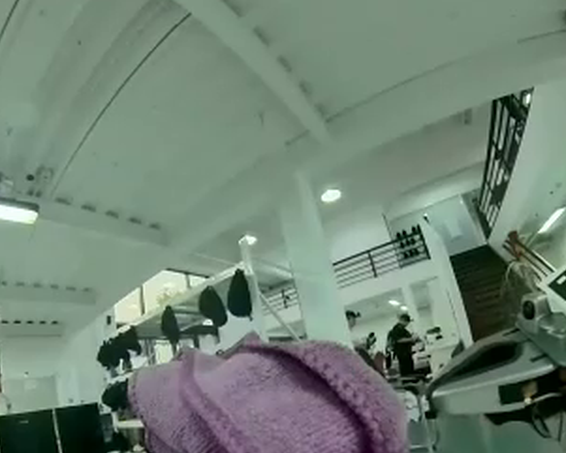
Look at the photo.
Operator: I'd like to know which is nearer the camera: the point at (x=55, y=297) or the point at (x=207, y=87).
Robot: the point at (x=207, y=87)
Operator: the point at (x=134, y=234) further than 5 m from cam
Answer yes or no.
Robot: no
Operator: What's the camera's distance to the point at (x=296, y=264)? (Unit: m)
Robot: about 2.04 m
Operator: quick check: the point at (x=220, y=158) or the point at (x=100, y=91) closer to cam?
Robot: the point at (x=100, y=91)
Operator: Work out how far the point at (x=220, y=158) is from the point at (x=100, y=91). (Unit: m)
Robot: about 1.03 m
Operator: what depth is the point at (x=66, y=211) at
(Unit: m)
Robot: about 2.18 m
